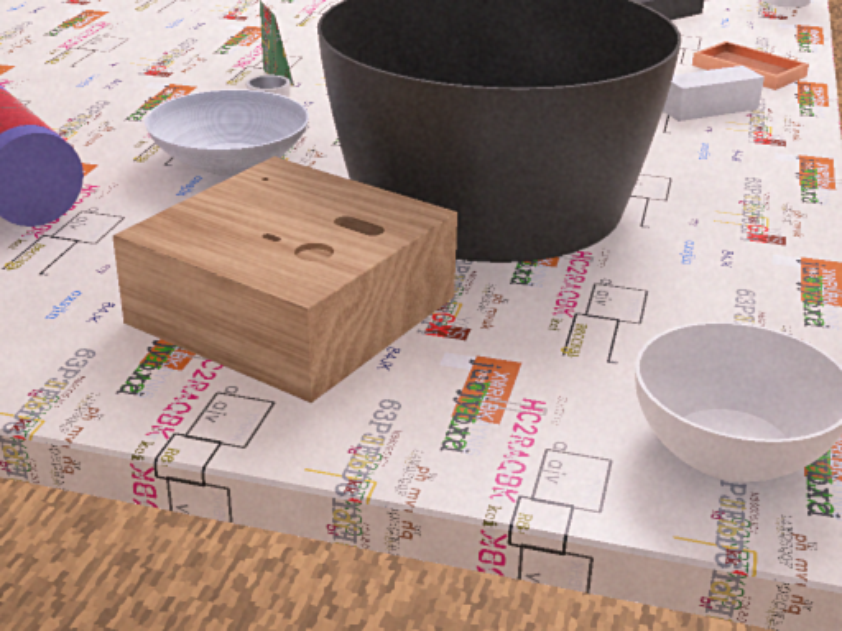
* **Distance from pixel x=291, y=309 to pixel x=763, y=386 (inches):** 9.0
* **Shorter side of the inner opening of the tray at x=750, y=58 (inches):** 1.7
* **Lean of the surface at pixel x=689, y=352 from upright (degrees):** 19
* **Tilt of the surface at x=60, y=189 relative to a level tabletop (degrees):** 90
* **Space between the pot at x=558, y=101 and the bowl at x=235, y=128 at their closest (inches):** 1.3
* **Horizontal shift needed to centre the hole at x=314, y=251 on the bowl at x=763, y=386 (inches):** 8.5
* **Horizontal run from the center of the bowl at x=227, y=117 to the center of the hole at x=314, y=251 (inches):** 9.6
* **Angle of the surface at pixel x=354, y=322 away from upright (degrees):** 0
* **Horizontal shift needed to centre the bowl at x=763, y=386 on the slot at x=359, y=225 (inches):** 8.4
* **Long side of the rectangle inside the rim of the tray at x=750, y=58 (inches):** 2.9
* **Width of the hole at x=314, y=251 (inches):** 0.8
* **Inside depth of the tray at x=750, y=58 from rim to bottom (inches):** 0.3
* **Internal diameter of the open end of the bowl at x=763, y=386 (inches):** 3.6
